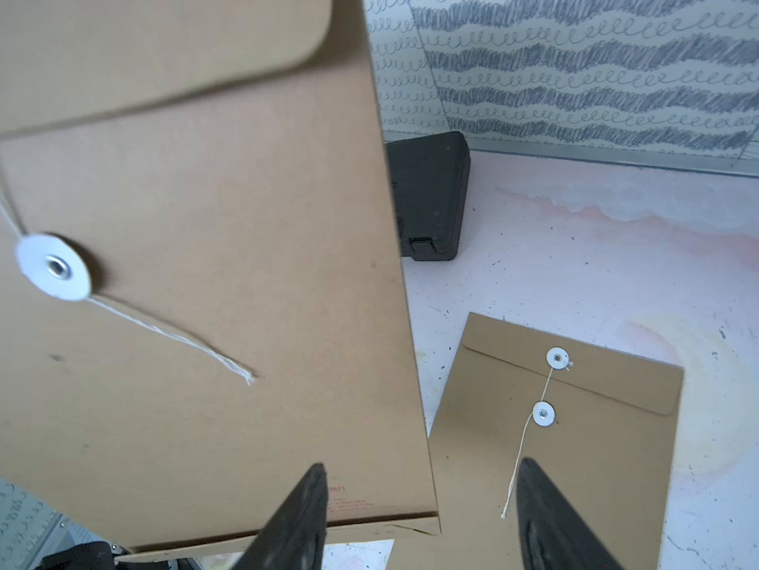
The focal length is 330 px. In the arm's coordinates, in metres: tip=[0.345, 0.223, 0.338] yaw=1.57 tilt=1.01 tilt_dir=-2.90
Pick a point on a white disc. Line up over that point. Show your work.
White disc: at (51, 262)
Going straight down, the gripper lands at: (520, 486)
Gap right in the image ≈ -0.117 m
Gap up in the image ≈ 0.060 m
Image right, in the arm's axes = (cos(yaw), sin(yaw)) = (cos(1.57), sin(1.57)) = (0.001, 1.000)
Image up, in the arm's axes = (-sin(yaw), cos(yaw)) = (-1.000, 0.001)
Move = gap right * image right + gap up * image up = -0.117 * (0.001, 1.000) + 0.060 * (-1.000, 0.001) = (-0.060, -0.117) m
Goal = tip + move = (0.345, 0.223) + (-0.060, -0.117) = (0.285, 0.106) m
Distance to move = sqrt((-0.060)^2 + (-0.117)^2) = 0.131 m
Lined up to begin with (within 0.02 m)? 0.131 >= 0.02, so no
